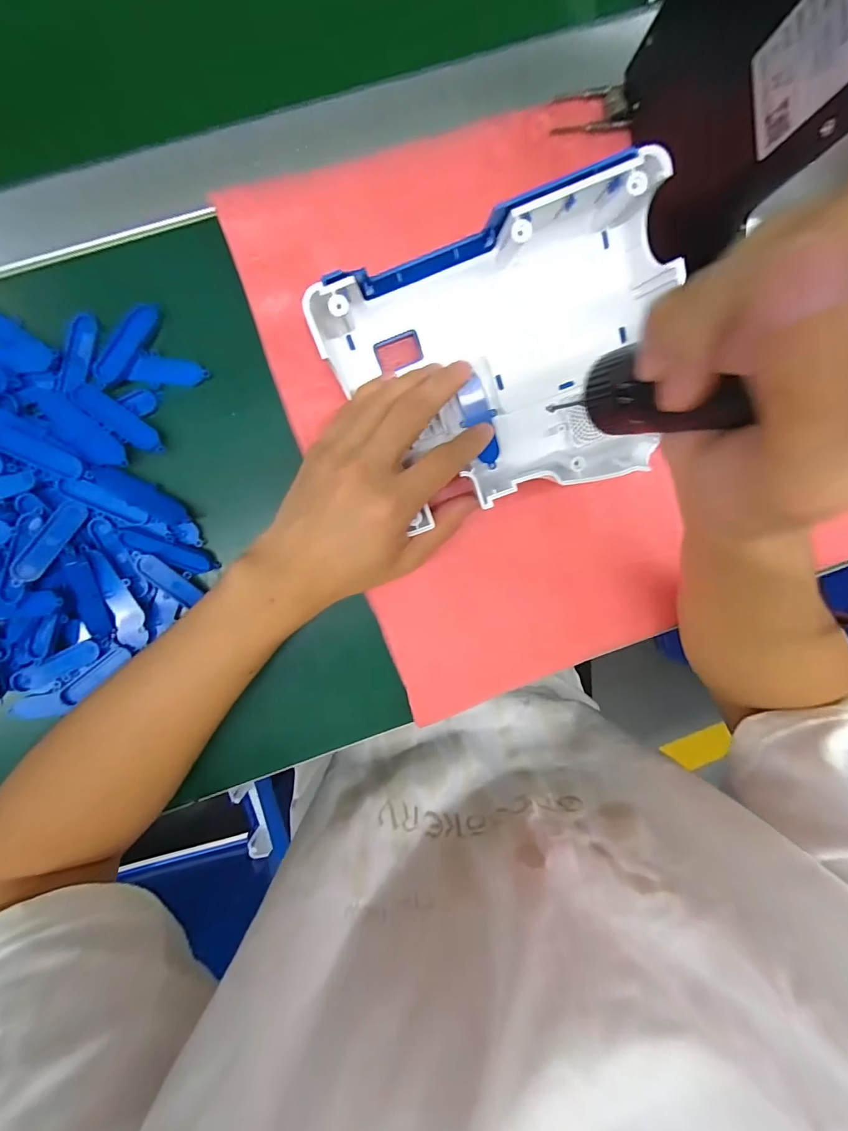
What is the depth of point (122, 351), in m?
0.250
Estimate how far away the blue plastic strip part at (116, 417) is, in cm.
25.5
